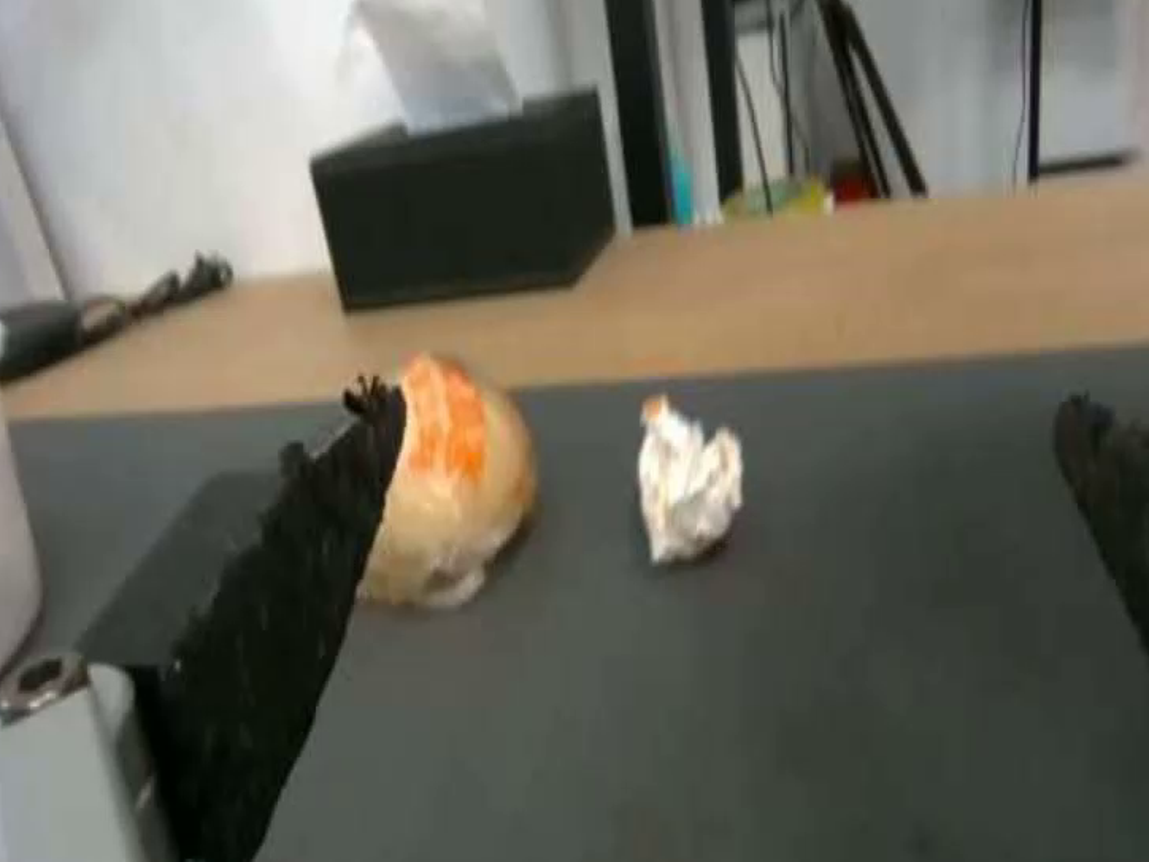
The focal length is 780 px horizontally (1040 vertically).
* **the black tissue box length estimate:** 22 centimetres.
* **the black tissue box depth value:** 56 centimetres.
